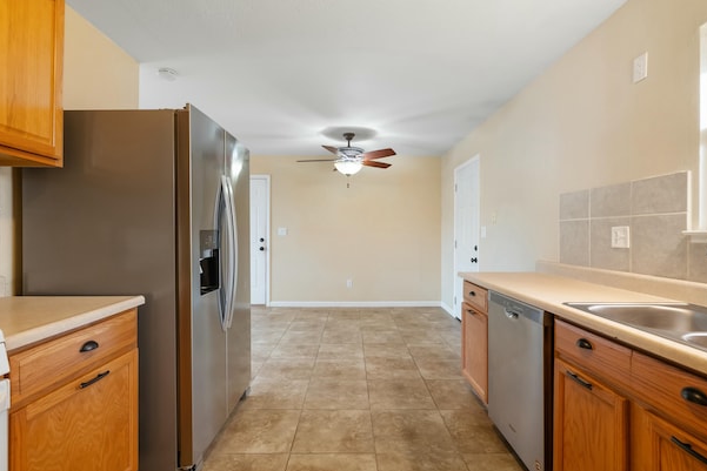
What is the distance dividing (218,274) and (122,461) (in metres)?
0.87

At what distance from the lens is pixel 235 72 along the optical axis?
2452 mm

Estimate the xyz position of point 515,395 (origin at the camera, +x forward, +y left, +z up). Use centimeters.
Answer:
(163, -80, -78)

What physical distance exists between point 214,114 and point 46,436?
296 cm

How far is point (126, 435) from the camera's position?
4.64 feet

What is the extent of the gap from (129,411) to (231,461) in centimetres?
62

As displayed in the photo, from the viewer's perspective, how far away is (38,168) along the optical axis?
1.52 meters

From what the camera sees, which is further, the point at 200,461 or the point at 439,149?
the point at 439,149

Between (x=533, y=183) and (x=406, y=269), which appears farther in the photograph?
(x=406, y=269)

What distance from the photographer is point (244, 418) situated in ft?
7.02

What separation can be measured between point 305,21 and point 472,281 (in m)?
1.84

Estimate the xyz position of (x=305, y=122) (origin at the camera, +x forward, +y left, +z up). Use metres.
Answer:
(3.55, 0.51, 1.21)

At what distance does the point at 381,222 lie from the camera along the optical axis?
5201 millimetres

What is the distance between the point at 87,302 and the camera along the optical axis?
137 centimetres

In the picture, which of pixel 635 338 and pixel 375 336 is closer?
pixel 635 338

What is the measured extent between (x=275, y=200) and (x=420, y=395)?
365cm

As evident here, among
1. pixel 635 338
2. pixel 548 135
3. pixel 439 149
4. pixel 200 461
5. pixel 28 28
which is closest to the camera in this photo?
pixel 635 338

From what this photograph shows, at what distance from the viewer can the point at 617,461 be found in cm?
103

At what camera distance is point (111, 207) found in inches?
60.1

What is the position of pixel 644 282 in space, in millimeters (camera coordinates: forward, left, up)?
(1517, -1337, -216)

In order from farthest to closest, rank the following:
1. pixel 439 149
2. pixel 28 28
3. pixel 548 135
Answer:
pixel 439 149 → pixel 548 135 → pixel 28 28

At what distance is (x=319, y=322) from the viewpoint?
436 centimetres

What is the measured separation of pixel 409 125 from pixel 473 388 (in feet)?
8.69
